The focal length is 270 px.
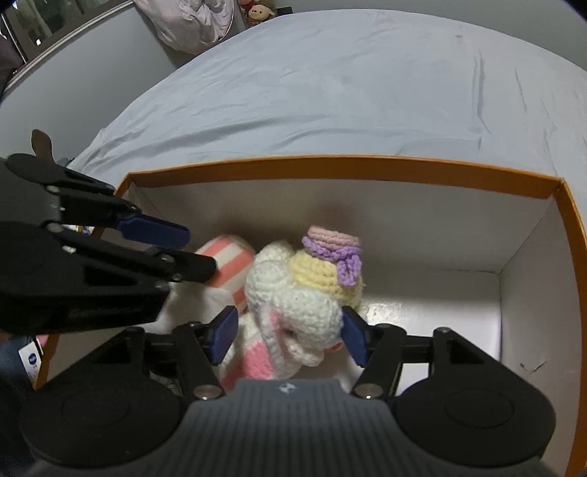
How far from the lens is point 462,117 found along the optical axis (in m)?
0.295

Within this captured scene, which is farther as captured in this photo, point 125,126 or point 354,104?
point 125,126

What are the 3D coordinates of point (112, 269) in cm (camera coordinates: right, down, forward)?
(-7.4, 1.0, 9.5)

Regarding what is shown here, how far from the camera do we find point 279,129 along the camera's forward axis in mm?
350

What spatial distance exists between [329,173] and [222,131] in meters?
0.317

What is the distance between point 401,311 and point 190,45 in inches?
70.49

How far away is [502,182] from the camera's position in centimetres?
10.0

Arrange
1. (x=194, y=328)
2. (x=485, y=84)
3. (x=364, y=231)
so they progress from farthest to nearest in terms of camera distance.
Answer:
(x=485, y=84) → (x=364, y=231) → (x=194, y=328)

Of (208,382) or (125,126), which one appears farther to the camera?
(125,126)

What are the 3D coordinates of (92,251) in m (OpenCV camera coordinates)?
(-0.083, 0.002, 0.093)

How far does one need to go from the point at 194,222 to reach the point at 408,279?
0.563 feet

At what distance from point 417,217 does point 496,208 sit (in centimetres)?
4.7

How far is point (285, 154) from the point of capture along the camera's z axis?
0.318 m

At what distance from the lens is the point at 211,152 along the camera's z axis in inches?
14.12

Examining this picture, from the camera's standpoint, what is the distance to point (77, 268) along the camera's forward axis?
0.262ft

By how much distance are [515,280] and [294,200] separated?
16.5 cm

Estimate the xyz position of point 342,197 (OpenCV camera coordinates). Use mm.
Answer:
(27, -25, 137)

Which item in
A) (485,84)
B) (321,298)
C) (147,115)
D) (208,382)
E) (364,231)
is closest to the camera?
(208,382)

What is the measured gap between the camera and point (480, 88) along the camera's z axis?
0.331 metres

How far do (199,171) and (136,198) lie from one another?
0.071 meters

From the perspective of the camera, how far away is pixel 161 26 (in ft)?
3.460

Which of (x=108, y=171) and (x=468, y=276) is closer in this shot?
(x=468, y=276)

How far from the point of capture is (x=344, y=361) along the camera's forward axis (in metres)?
0.176
